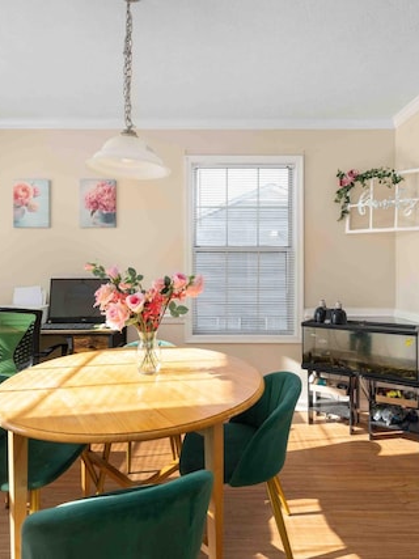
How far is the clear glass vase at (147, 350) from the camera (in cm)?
191.8
